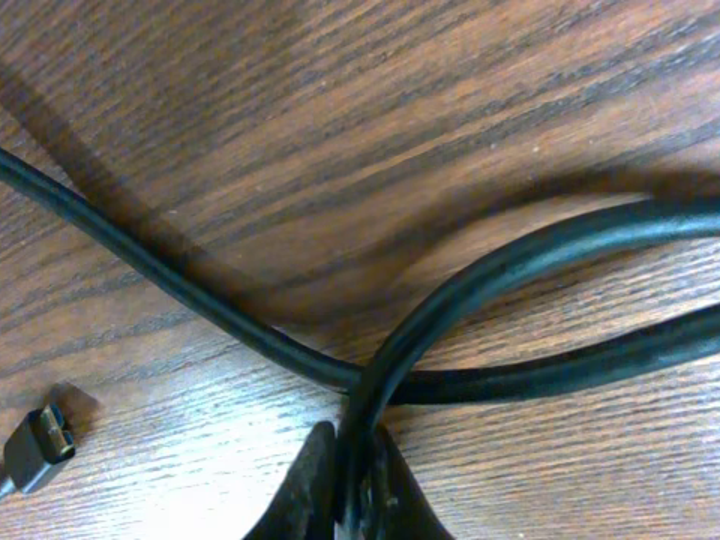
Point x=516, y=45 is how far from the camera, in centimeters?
Close to 6.9 centimeters.

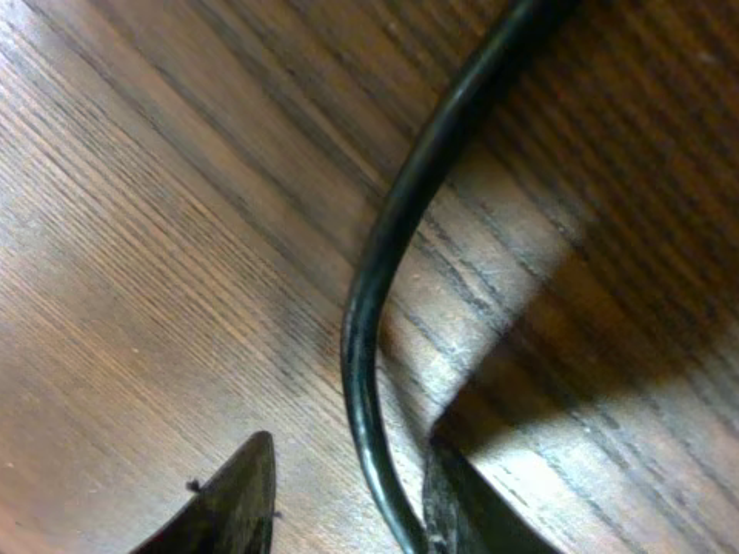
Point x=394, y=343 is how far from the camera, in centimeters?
Close to 8.5 centimeters.

